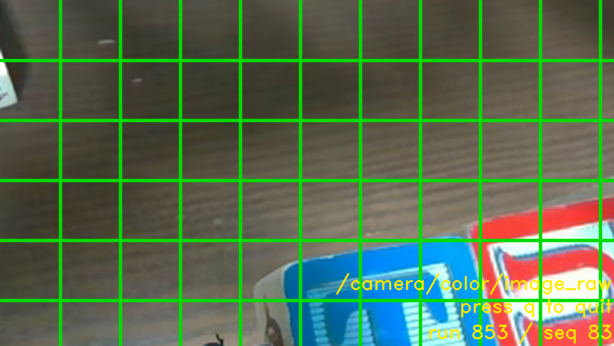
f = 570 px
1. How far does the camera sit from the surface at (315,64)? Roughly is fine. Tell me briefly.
Roughly 225 millimetres from the viewpoint.
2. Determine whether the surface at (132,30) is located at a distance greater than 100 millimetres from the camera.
yep
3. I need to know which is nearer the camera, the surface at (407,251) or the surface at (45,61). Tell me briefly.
The closer one is the surface at (407,251).
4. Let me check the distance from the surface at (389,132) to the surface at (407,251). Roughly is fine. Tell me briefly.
That's roughly 150 millimetres.
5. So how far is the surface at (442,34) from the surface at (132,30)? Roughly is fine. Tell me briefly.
132 millimetres or so.
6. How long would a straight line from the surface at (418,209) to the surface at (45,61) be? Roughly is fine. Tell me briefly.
About 150 millimetres, straight-line.
